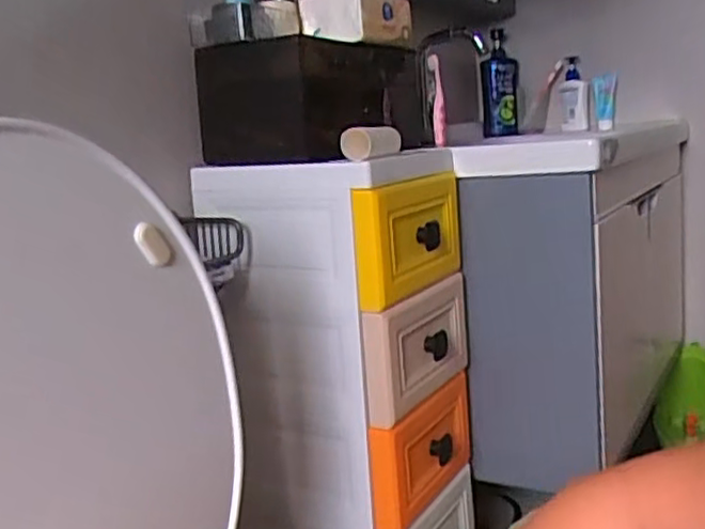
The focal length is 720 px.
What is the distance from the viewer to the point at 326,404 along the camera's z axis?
944 mm

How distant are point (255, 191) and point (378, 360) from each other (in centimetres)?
26.3

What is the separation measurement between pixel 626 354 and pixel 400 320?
927 mm

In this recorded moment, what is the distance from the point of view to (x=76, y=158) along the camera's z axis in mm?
535

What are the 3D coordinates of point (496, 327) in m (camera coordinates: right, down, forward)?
(0.225, 0.099, 1.122)

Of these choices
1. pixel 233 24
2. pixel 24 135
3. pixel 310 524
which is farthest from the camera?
pixel 310 524

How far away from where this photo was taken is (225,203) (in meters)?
0.94

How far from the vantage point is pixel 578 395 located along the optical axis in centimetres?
112.1

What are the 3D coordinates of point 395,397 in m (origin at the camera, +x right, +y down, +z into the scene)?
(0.054, 0.166, 0.904)

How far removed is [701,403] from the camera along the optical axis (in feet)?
5.34

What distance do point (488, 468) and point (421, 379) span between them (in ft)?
0.92

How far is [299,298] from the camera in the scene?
917mm

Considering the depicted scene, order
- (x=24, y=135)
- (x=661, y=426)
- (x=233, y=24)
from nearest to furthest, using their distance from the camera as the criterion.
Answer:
(x=24, y=135) < (x=233, y=24) < (x=661, y=426)

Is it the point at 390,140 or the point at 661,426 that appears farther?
the point at 661,426

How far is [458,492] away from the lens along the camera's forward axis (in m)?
1.05

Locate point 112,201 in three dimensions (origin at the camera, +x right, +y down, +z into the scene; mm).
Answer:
(-188, -49, 567)

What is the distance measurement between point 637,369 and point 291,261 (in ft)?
3.36

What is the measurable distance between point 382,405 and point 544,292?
34.5 cm

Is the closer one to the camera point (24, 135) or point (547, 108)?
point (24, 135)

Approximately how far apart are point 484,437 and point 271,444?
350mm

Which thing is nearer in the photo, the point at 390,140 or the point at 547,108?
the point at 390,140

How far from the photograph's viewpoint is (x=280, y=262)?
94.2 centimetres

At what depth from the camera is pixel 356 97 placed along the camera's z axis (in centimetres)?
107.5
